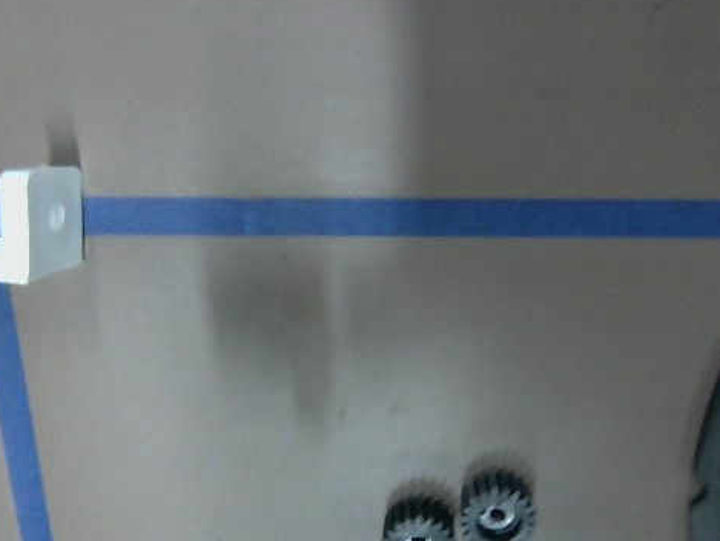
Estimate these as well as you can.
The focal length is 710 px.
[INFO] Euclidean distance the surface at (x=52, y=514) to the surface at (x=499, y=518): 0.135 m
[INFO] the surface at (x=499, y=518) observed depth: 0.201 m
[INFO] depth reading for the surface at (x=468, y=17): 0.173 m
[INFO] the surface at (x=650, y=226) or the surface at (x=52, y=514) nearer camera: the surface at (x=650, y=226)
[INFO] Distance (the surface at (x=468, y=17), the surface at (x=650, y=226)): 0.070 m
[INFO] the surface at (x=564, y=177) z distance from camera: 0.180 m
